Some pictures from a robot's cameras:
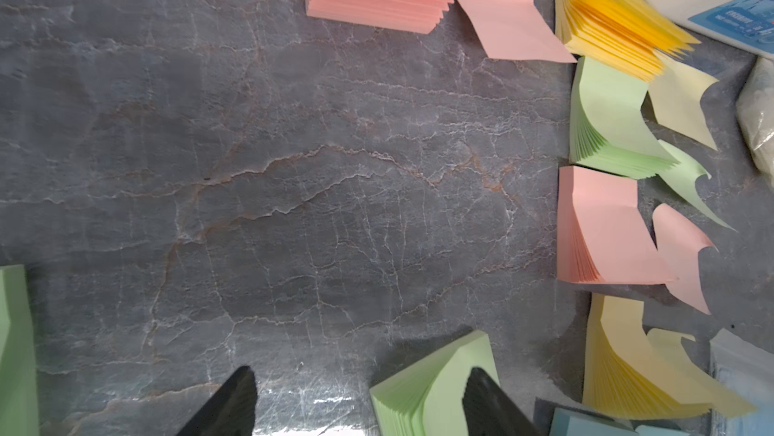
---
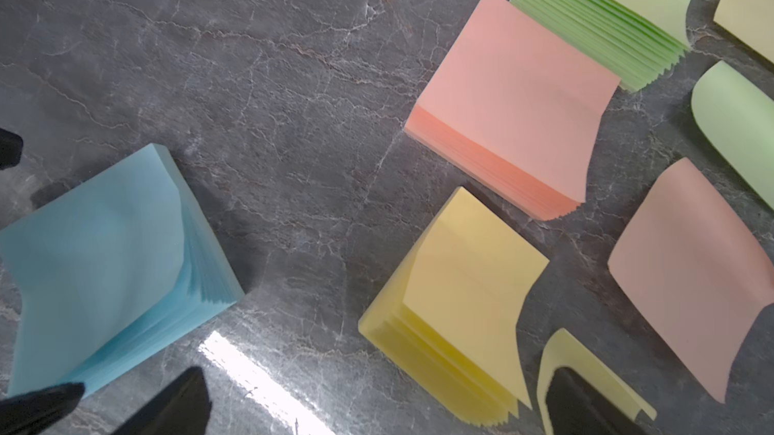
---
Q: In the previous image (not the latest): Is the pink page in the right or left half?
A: Right.
